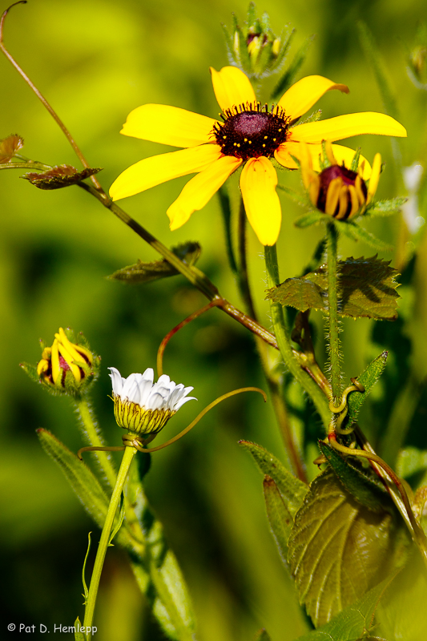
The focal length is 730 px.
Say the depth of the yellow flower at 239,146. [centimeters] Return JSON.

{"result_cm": 16.5}

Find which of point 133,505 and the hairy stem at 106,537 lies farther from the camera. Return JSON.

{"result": "point 133,505"}

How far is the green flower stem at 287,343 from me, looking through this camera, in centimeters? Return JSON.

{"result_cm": 15.7}

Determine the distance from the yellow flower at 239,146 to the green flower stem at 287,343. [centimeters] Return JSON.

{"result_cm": 4.6}

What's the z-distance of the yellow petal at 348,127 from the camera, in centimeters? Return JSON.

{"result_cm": 15.7}

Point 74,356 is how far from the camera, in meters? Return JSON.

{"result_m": 0.173}

